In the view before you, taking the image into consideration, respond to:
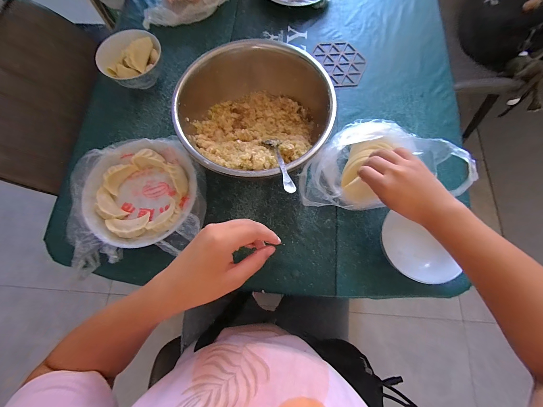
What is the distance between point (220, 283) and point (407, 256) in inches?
12.22

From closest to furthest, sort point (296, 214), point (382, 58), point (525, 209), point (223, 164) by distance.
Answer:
point (223, 164) → point (296, 214) → point (382, 58) → point (525, 209)

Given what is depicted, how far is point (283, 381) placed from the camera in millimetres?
244

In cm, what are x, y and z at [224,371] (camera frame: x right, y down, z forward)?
(-4.8, 17.1, 23.9)

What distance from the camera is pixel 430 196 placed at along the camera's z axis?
298mm

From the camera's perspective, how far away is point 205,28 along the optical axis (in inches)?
22.75

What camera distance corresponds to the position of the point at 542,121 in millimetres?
1018

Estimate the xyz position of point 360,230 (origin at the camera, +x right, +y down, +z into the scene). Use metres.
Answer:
(0.159, 0.048, 0.418)

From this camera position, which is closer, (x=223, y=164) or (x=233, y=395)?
(x=233, y=395)

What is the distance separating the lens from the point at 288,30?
1.857 feet

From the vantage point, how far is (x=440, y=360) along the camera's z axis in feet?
3.217

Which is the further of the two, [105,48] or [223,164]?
[105,48]

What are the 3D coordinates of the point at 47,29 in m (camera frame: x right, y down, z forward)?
(-0.530, -0.412, 0.557)

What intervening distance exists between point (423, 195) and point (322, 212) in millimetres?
167

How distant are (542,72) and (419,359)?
44.80 inches

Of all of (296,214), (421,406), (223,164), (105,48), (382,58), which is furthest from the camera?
(421,406)

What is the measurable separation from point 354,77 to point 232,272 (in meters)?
0.498

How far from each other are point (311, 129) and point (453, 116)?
0.302 meters

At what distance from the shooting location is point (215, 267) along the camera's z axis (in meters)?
0.227

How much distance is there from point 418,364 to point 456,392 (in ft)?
0.483

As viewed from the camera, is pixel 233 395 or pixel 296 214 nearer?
pixel 233 395

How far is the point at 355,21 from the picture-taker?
1.867ft

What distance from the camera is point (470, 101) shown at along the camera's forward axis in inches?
41.72
